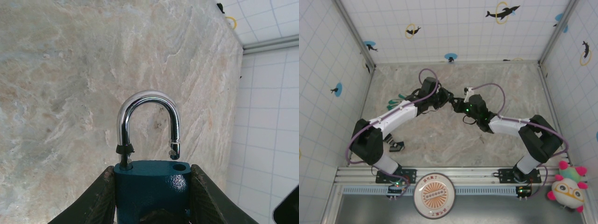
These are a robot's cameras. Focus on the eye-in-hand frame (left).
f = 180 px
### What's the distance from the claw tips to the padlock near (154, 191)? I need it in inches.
Looks like 0.7 in.

